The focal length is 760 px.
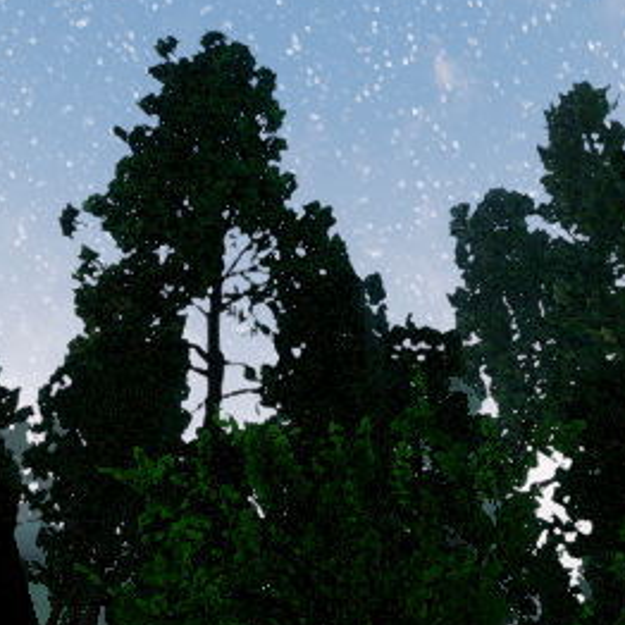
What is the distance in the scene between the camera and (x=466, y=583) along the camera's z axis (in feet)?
22.9

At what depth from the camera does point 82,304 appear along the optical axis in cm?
5045

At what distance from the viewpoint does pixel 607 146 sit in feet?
275

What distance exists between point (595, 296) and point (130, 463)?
4455cm

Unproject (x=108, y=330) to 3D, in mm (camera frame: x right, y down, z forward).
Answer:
(-16223, 1378, 59371)

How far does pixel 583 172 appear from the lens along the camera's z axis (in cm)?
7866

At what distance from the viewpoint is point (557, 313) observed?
8008 centimetres

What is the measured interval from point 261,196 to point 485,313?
129 ft

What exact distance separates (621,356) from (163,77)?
45.5 metres

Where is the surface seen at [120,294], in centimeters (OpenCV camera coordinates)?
(-1163, -110, 4509)

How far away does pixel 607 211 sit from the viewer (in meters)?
77.1

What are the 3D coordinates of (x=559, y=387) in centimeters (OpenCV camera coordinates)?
(2062, 600, 7058)

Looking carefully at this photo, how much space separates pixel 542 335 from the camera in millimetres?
79406

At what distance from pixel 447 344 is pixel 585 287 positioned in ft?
94.9

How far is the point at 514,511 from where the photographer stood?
9.54m

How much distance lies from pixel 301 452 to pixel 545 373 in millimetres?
47073

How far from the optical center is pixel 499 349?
83537mm
